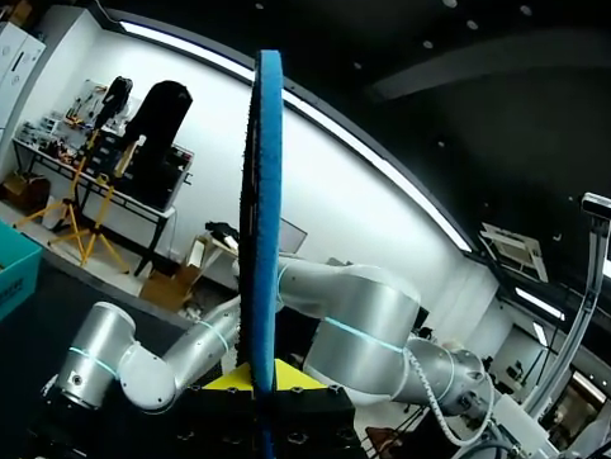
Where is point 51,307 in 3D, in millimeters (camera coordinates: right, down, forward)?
(-729, 207, 487)

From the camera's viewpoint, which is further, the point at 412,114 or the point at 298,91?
the point at 412,114

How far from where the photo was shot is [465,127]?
2.75m

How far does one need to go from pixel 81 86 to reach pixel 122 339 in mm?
3670

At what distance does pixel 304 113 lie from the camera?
317.5 centimetres

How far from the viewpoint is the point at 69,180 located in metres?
2.32

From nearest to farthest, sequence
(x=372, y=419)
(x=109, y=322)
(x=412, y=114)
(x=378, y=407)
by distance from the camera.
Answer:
(x=109, y=322), (x=372, y=419), (x=378, y=407), (x=412, y=114)

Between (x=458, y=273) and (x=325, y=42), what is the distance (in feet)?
14.80

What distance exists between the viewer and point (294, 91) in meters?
2.74

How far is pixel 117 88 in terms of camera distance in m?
1.81

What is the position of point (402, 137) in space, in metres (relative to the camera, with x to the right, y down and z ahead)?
(1.322, -1.242, 3.296)

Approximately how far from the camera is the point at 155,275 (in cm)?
210.9

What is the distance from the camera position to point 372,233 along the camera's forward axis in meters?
3.80

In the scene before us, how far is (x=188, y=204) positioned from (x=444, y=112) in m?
3.29

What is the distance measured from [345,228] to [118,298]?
3.13m

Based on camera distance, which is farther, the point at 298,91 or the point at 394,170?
the point at 394,170

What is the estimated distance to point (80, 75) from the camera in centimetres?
209.0
